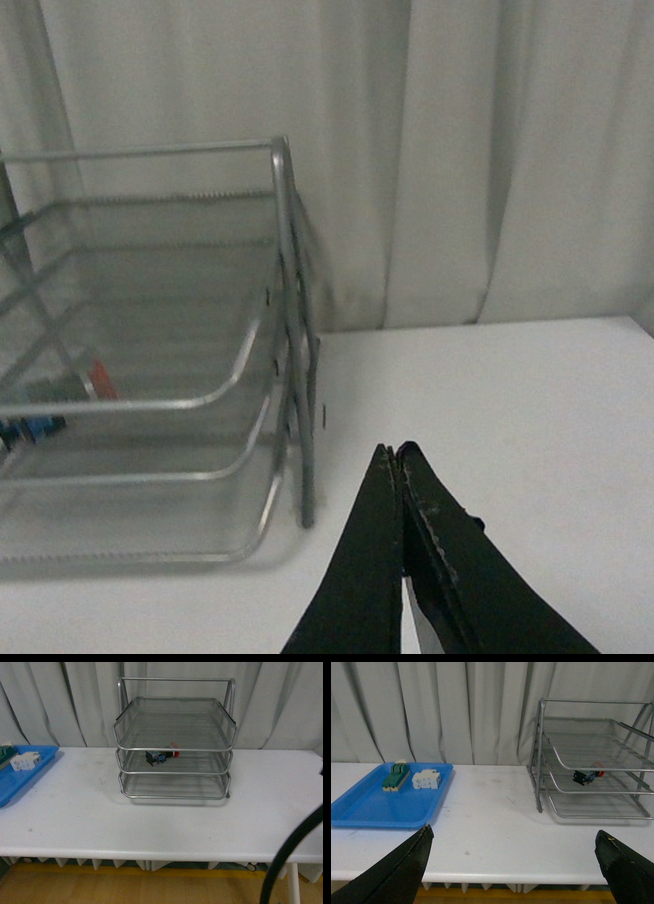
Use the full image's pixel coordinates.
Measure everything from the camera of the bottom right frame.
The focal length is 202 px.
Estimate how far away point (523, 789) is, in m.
0.635
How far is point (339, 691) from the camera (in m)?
0.617
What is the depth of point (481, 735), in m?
0.706
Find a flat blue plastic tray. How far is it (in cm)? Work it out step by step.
Location: (361, 808)
Edge pixels: (343, 794), (440, 796)
Apparent span = sqrt((440 - 343)^2 + (796 - 794)^2) = 97 px
Actual span ≈ 27.0 cm
Depth = focal length * actual span / apparent span = 202 * 27.0 / 97 = 56.2 cm
